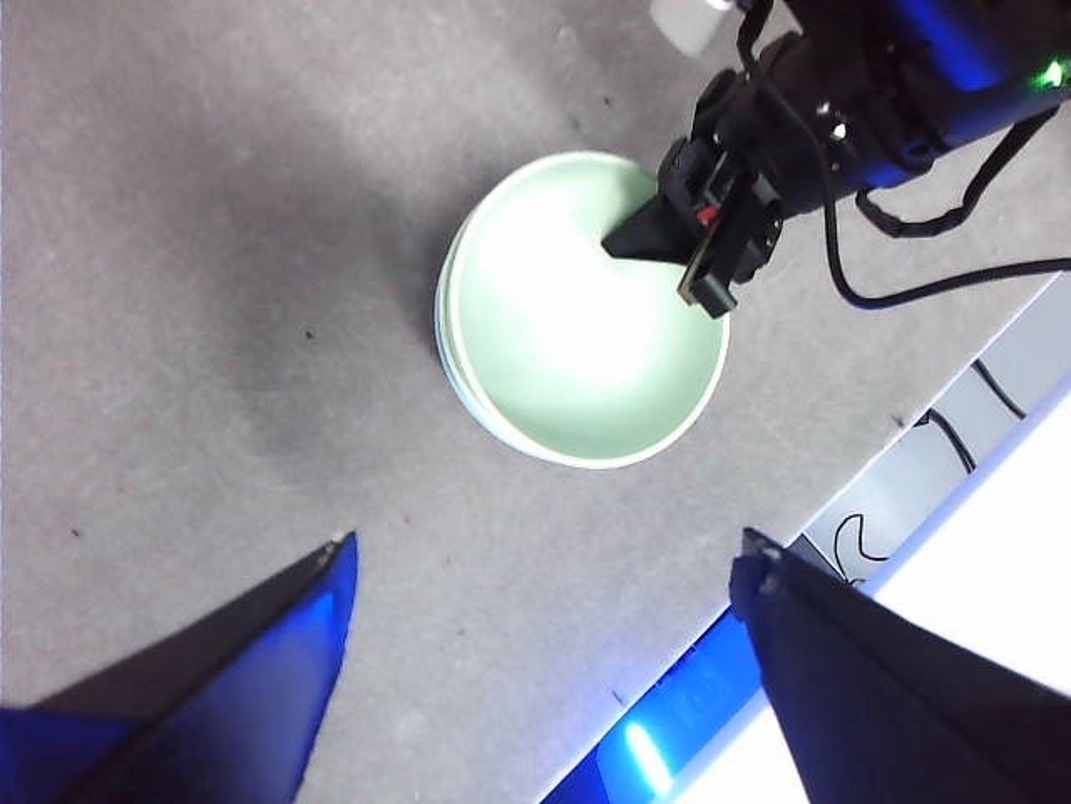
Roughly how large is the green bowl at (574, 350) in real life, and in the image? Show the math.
Physical size ≈ 14.6 cm
Edges: (499, 184), (647, 456)
Size in pixels = √((647 − 499)² + (456 − 184)²) = 310 px
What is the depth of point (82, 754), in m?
0.063
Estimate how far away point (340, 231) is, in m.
0.413
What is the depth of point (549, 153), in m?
0.436
